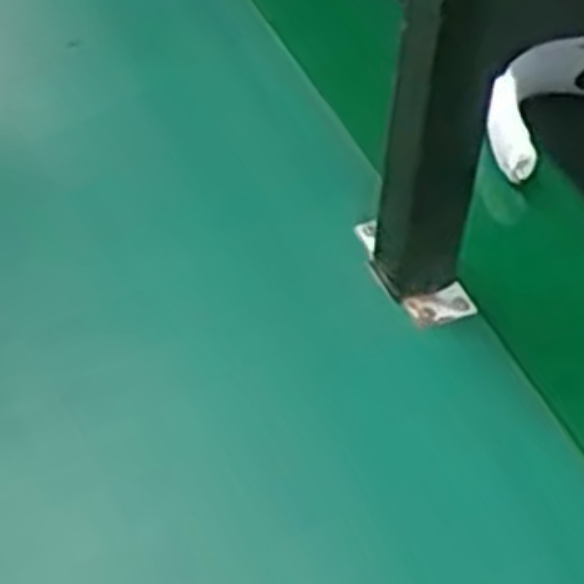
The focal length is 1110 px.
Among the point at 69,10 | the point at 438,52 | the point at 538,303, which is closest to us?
the point at 438,52

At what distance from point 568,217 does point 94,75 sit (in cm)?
47.2

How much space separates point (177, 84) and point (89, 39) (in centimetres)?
8.9

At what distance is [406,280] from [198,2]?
43.8cm

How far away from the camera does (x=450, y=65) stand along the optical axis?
23.81 inches

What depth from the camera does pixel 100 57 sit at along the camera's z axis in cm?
102.3

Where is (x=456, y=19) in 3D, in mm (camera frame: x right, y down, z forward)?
(87, -145, 585)

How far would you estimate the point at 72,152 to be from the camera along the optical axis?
104.2 centimetres

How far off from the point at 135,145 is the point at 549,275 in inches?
18.77

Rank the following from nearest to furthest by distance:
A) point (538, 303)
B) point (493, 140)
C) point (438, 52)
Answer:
1. point (438, 52)
2. point (538, 303)
3. point (493, 140)

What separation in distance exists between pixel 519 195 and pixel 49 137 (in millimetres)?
446

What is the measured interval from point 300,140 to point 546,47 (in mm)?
298

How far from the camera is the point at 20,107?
3.298 ft

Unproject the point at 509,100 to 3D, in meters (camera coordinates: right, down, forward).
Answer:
(0.162, -0.142, 0.820)

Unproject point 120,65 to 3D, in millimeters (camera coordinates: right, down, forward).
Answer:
(-157, -207, 1019)

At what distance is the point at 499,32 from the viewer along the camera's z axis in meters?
0.890

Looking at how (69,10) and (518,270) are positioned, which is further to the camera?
(69,10)

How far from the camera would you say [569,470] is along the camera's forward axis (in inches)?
23.60

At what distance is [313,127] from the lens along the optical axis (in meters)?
1.088

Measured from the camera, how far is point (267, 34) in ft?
3.413

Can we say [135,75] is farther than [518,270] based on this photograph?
Yes

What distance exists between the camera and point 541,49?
34.03 inches

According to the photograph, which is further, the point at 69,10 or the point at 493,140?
the point at 69,10
